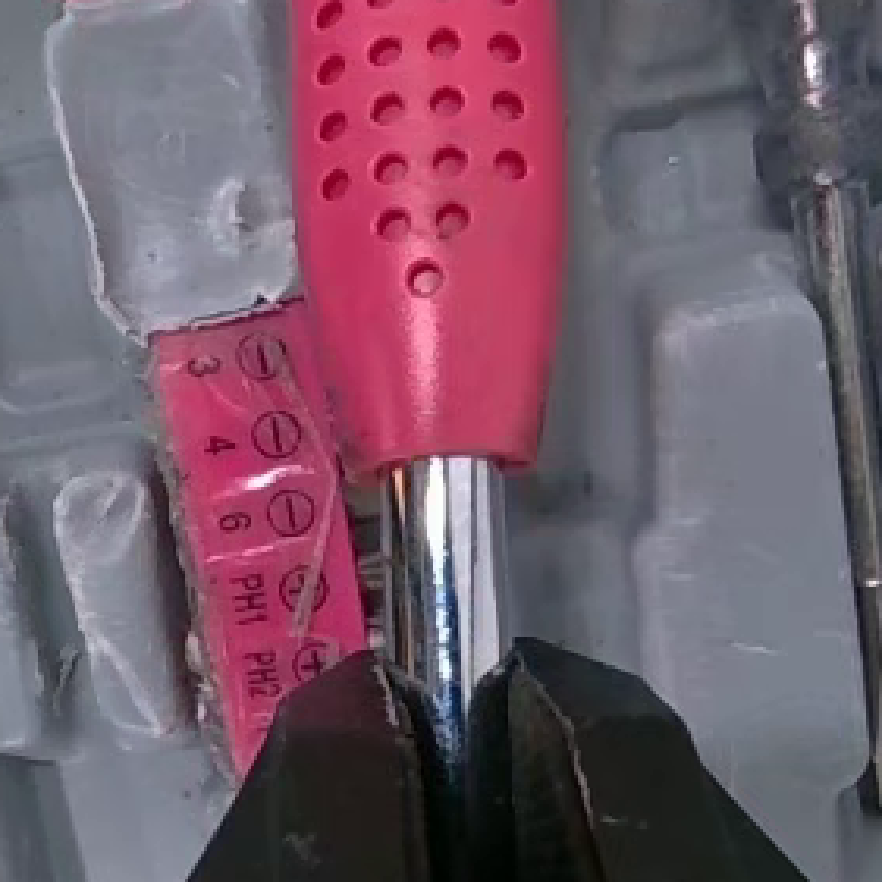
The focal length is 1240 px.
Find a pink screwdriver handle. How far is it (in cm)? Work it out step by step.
Position in the image: (431, 108)
Edges: (297, 154), (560, 147)
Apparent size = sqrt((560 - 297)**2 + (154 - 147)**2) = 263 px
Real size ~ 2.2 cm
Depth = focal length * real size / apparent size = 1240 * 2.2 / 263 = 10.4 cm
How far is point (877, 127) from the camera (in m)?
0.111
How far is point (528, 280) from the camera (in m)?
0.097
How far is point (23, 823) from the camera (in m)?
0.135
